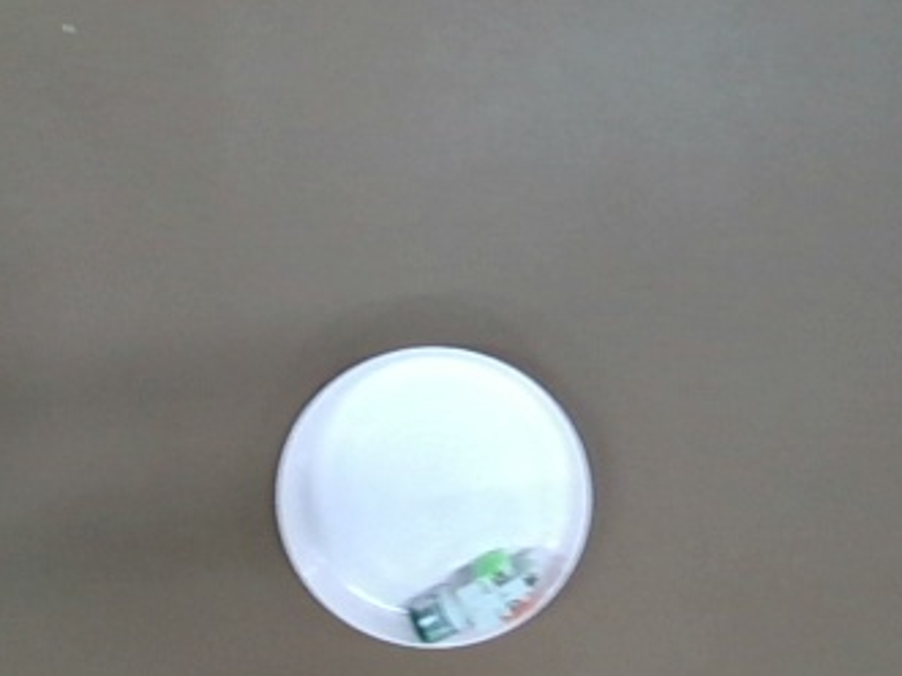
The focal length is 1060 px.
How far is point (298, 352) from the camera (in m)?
0.64
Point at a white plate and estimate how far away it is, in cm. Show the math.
Location: (431, 459)
Endpoints: (279, 497), (589, 497)
Size in the image = 589 − 279 = 310 px
Physical size ≈ 18.6 cm
Depth = focal length × physical size ÷ size in the image = 1060 × 18.6 ÷ 310 = 63.6 cm
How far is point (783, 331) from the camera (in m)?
0.63
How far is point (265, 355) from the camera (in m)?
0.64
